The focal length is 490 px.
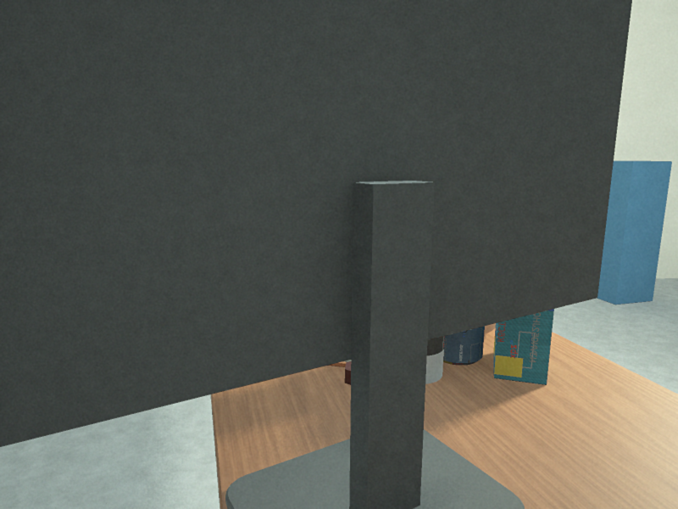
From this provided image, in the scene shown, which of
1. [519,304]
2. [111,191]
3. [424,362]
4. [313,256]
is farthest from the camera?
[519,304]

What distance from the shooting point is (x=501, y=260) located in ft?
1.486

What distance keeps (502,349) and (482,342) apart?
58 millimetres

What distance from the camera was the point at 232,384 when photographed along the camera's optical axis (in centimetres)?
33.1

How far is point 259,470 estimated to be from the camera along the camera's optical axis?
457 millimetres

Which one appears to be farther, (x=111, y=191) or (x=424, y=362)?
(x=424, y=362)

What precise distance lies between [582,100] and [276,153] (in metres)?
0.328

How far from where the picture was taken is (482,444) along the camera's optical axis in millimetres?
517

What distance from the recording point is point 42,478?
63.49 inches

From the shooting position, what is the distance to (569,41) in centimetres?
45.0

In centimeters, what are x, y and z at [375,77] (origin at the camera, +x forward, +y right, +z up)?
(34.8, 2.6, 12.6)

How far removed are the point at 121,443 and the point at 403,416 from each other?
1.760m

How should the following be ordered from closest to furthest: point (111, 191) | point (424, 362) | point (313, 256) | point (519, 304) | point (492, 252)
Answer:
point (111, 191), point (313, 256), point (424, 362), point (492, 252), point (519, 304)

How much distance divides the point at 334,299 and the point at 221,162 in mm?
129

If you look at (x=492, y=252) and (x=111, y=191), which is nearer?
(x=111, y=191)

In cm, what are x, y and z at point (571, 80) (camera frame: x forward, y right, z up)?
(46.0, 21.9, 16.4)

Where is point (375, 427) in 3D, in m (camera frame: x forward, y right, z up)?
(0.371, 0.027, -0.131)

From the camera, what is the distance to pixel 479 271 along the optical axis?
440 mm

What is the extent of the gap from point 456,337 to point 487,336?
0.505 feet

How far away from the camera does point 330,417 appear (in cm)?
56.8

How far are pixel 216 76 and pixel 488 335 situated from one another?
2.217ft

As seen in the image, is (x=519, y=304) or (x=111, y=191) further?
(x=519, y=304)

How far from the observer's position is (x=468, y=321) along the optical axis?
44.4 cm
